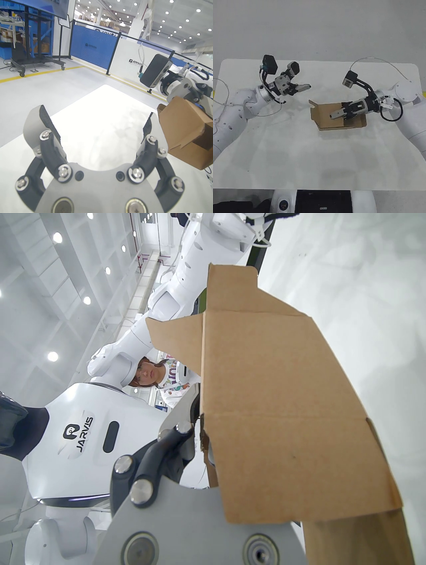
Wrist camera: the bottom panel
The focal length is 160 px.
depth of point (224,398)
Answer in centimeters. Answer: 7.2 centimeters from the camera.
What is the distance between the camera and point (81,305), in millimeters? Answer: That's 4265 millimeters.
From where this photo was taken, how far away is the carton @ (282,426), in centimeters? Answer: Depth: 6.5 centimeters.
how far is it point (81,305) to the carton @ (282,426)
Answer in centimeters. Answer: About 593.5 centimeters.
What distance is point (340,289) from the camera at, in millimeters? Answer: Roughly 219 millimeters from the viewpoint.
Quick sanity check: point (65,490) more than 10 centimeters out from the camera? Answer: yes
